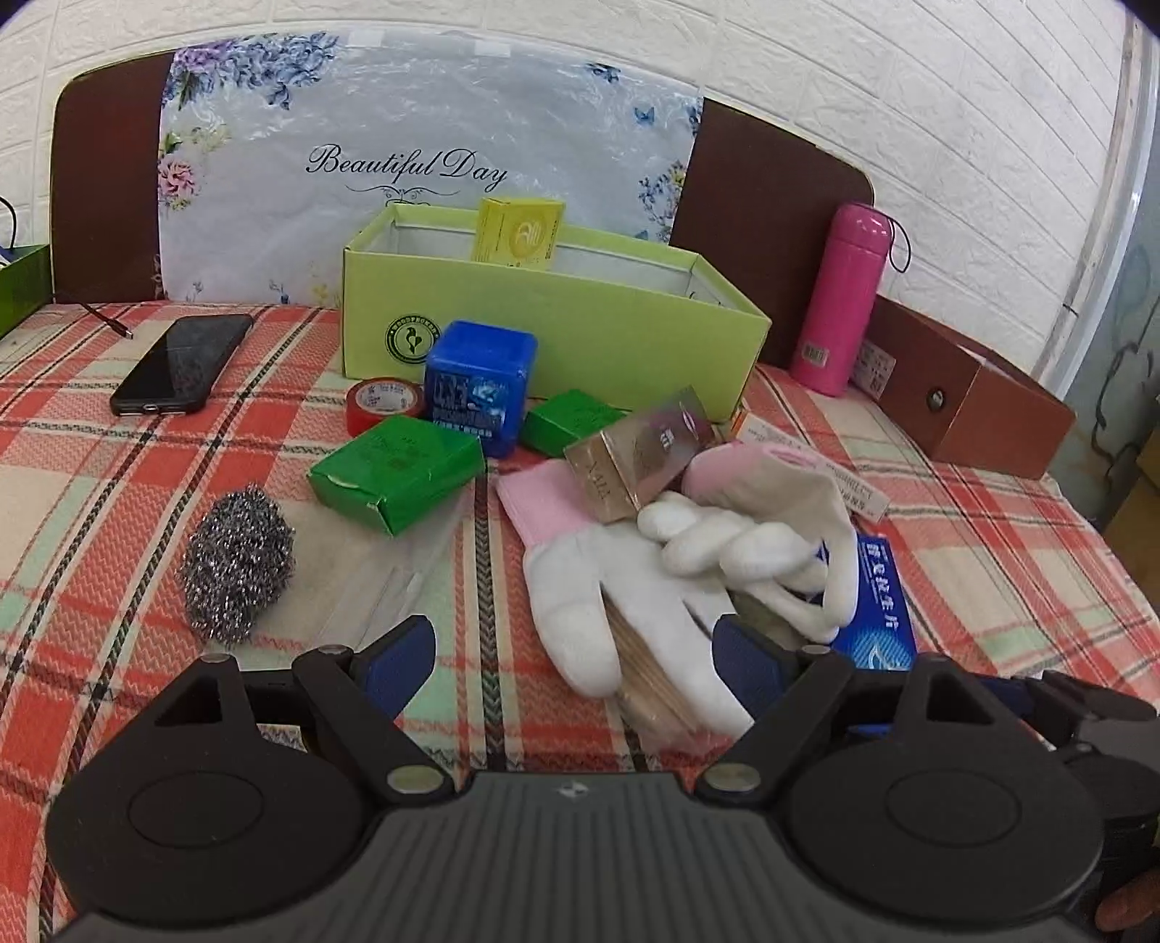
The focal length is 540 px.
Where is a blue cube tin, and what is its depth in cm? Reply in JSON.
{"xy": [479, 385], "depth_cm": 27.1}
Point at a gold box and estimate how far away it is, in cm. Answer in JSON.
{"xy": [639, 454], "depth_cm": 25.1}
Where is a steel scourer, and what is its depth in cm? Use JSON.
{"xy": [236, 563], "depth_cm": 16.2}
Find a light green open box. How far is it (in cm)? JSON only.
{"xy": [581, 327], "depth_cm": 32.6}
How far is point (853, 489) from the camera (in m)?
0.307
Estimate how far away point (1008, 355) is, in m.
0.614
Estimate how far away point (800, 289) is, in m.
0.500
